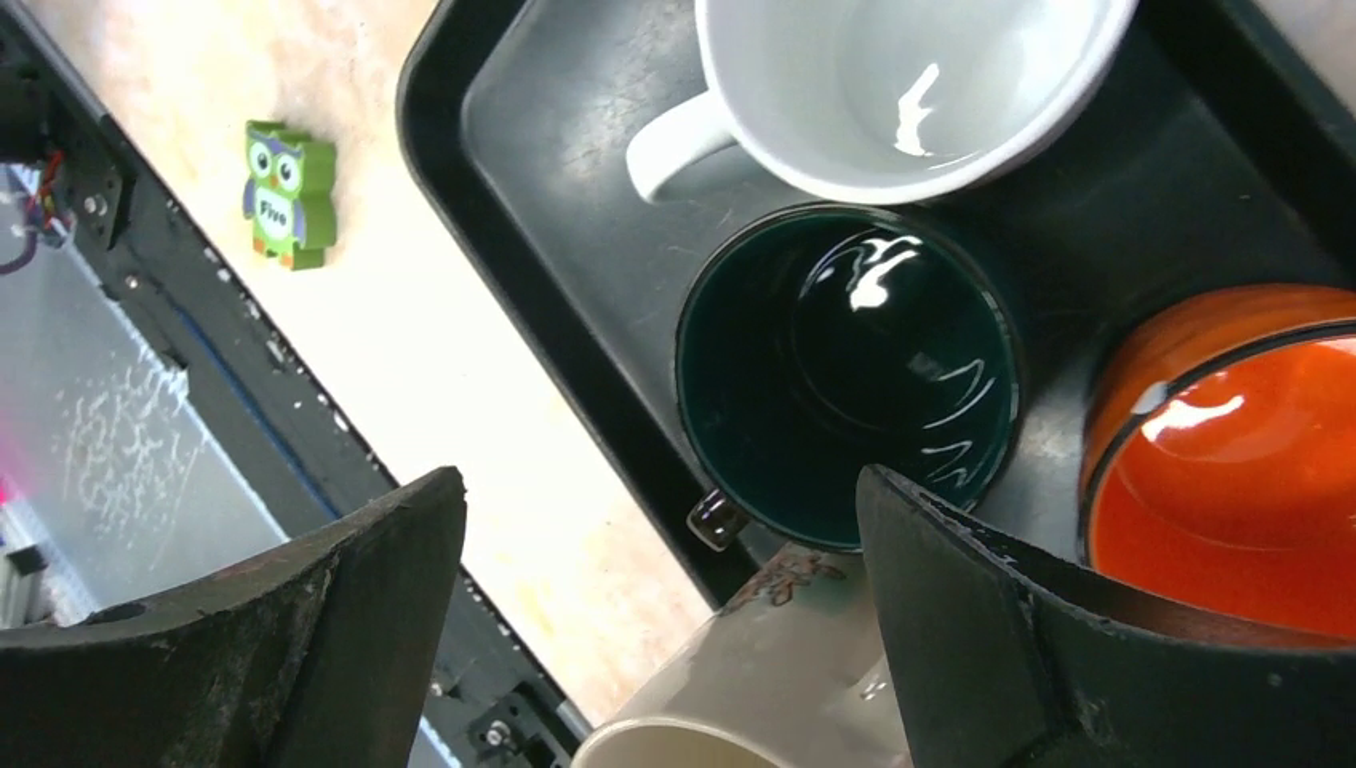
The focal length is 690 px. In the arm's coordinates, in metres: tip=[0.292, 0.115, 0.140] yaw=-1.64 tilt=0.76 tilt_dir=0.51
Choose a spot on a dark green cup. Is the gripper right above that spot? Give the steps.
Dark green cup: at (849, 368)
Where the gripper would land: (810, 377)
Error right in the picture ≈ 0.014 m
Error up in the picture ≈ 0.004 m
Picture right, in the arm's axes = (cos(yaw), sin(yaw)) = (cos(-1.64), sin(-1.64)) = (-0.069, -0.998)
Picture up, in the arm's axes = (-sin(yaw), cos(yaw)) = (0.998, -0.069)
Move = error right × picture right + error up × picture up = 0.014 × (-0.069, -0.998) + 0.004 × (0.998, -0.069) = (0.003, -0.014) m
Goal = tip + move = (0.292, 0.115) + (0.003, -0.014) = (0.295, 0.101) m
Length of the move = √(0.003² + (-0.014)²) = 0.014 m
Lined up (within 0.02 m)? 0.014 < 0.02, so yes
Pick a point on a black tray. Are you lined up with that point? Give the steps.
Black tray: at (1188, 196)
Where the gripper would land: (810, 377)
Error right in the picture ≈ 0.104 m
Error up in the picture ≈ 0.063 m
Picture right, in the arm's axes = (cos(yaw), sin(yaw)) = (cos(-1.64), sin(-1.64)) = (-0.069, -0.998)
Picture up, in the arm's axes = (-sin(yaw), cos(yaw)) = (0.998, -0.069)
Move = error right × picture right + error up × picture up = 0.104 × (-0.069, -0.998) + 0.063 × (0.998, -0.069) = (0.056, -0.108) m
Goal = tip + move = (0.292, 0.115) + (0.056, -0.108) = (0.348, 0.007) m
Length of the move = √(0.056² + (-0.108)²) = 0.122 m
Lined up (within 0.02 m)? 0.122 ≥ 0.02, so no
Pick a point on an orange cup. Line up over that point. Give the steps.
Orange cup: at (1217, 480)
Where the gripper would land: (810, 377)
Error right in the picture ≈ 0.124 m
Error up in the picture ≈ -0.018 m
Picture right, in the arm's axes = (cos(yaw), sin(yaw)) = (cos(-1.64), sin(-1.64)) = (-0.069, -0.998)
Picture up, in the arm's axes = (-sin(yaw), cos(yaw)) = (0.998, -0.069)
Move = error right × picture right + error up × picture up = 0.124 × (-0.069, -0.998) + (-0.018) × (0.998, -0.069) = (-0.027, -0.123) m
Goal = tip + move = (0.292, 0.115) + (-0.027, -0.123) = (0.265, -0.008) m
Length of the move = √((-0.027)² + (-0.123)²) = 0.126 m
Already lined up (within 0.02 m)? 0.126 ≥ 0.02, so no
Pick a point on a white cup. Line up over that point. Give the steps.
White cup: at (888, 100)
Where the gripper would land: (810, 377)
Error right in the picture ≈ 0.018 m
Error up in the picture ≈ 0.093 m
Picture right, in the arm's axes = (cos(yaw), sin(yaw)) = (cos(-1.64), sin(-1.64)) = (-0.069, -0.998)
Picture up, in the arm's axes = (-sin(yaw), cos(yaw)) = (0.998, -0.069)
Move = error right × picture right + error up × picture up = 0.018 × (-0.069, -0.998) + 0.093 × (0.998, -0.069) = (0.092, -0.024) m
Goal = tip + move = (0.292, 0.115) + (0.092, -0.024) = (0.384, 0.091) m
Length of the move = √(0.092² + (-0.024)²) = 0.095 m
Already lined up (within 0.02 m)? 0.095 ≥ 0.02, so no
